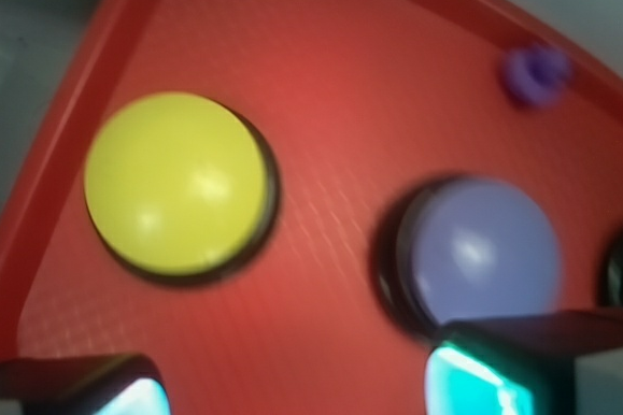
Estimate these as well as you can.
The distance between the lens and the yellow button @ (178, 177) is 0.133m.
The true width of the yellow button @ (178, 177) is 0.070m.
